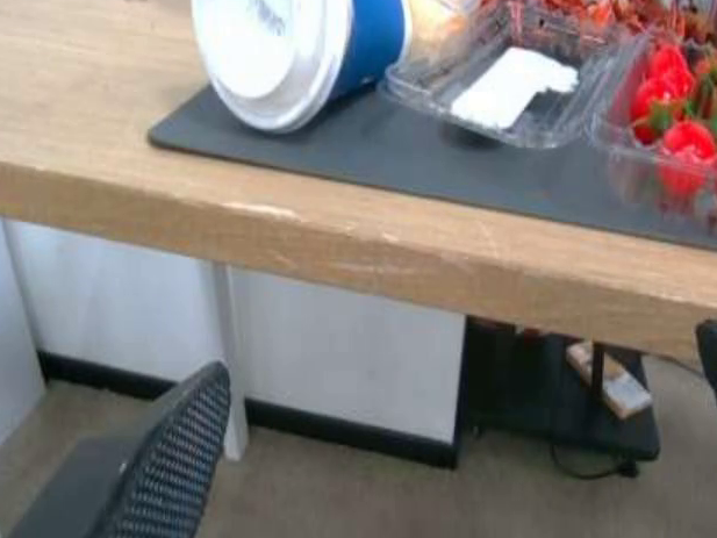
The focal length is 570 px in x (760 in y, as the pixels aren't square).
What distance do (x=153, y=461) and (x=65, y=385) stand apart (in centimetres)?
133.8

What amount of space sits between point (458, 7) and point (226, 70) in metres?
0.15

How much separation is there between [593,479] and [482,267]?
1.03m

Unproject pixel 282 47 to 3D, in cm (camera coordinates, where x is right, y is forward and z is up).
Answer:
(-3.3, 26.5, 7.4)

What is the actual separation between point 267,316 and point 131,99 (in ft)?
2.55

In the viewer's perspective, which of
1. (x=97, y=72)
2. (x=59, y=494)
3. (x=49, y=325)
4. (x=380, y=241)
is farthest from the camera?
(x=49, y=325)

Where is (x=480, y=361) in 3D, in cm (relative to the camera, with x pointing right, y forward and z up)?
(27.5, 122.6, -15.7)

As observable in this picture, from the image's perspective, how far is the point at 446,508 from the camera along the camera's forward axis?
1.04 meters

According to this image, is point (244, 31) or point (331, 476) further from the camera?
point (331, 476)

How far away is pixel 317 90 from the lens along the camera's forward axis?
26.6cm

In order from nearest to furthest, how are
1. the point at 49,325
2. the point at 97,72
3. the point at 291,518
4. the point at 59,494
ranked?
1. the point at 59,494
2. the point at 97,72
3. the point at 291,518
4. the point at 49,325

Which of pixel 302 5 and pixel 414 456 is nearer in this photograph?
pixel 302 5

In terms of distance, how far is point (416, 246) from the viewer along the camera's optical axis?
0.22m

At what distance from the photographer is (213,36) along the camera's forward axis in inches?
11.03

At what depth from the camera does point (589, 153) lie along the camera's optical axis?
0.936ft

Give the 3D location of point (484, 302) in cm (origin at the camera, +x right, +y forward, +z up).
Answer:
(5.1, 22.1, -1.1)

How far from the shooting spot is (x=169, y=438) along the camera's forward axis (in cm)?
9.5

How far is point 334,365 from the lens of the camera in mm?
1093

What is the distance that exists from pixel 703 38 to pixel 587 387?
2.865 feet

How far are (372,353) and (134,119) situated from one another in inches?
31.20

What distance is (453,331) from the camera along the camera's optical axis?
3.289 feet

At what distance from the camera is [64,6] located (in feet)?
1.50

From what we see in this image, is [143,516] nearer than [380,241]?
Yes
